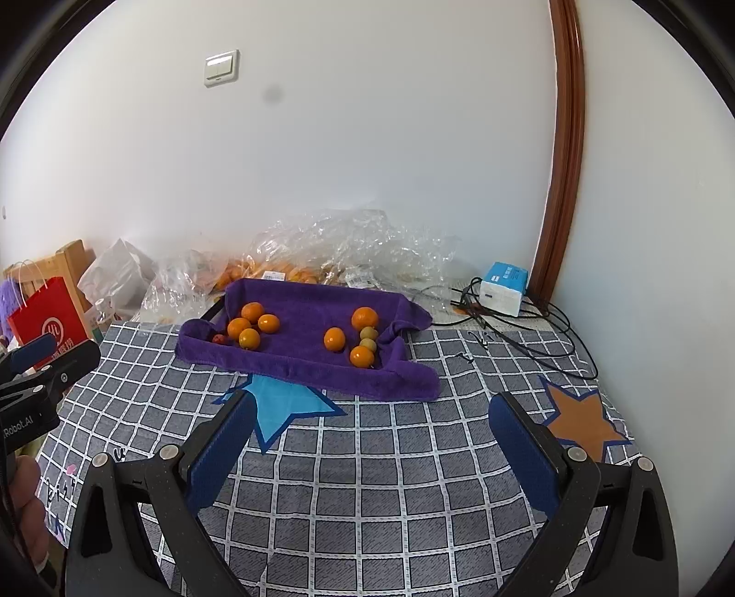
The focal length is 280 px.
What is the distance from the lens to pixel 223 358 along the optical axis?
35.8cm

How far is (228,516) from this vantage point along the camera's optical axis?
0.636ft

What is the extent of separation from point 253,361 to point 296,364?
0.065 metres

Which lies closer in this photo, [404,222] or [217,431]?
[217,431]

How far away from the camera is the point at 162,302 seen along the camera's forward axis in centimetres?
45.1

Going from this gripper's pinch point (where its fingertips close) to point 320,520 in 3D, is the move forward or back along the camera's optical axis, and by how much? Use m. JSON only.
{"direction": "forward", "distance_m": 0.079}

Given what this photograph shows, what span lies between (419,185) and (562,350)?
446 mm

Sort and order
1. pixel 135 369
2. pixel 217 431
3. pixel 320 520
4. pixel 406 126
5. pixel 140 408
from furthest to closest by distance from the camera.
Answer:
pixel 406 126 → pixel 135 369 → pixel 140 408 → pixel 320 520 → pixel 217 431

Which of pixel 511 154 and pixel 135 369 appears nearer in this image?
pixel 135 369

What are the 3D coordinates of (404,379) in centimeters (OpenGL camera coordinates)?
(3.9, -8.1, -33.9)

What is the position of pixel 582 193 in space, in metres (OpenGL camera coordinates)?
(0.474, 0.270, -0.471)

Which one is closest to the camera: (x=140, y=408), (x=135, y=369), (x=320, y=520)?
(x=320, y=520)

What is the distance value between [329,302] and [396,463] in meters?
0.321

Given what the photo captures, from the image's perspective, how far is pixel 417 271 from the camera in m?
0.580

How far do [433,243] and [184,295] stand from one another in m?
0.499

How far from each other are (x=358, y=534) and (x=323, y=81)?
28.85 inches

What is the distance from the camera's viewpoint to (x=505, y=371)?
38.9cm

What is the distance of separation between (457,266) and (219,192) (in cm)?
60.5

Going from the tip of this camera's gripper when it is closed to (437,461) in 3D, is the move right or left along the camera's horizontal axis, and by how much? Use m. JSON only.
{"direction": "right", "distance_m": 0.067}

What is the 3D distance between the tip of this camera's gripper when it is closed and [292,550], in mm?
196

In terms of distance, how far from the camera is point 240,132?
490mm

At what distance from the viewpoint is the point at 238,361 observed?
0.357 metres

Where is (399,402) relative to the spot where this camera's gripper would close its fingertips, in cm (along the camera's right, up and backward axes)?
(3.2, -7.6, -21.4)

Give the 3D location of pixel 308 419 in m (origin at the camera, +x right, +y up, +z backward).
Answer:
(-0.077, -0.127, -0.314)

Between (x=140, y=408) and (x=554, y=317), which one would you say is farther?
(x=554, y=317)

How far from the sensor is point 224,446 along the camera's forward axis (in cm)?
7.6

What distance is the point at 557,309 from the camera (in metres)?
0.584
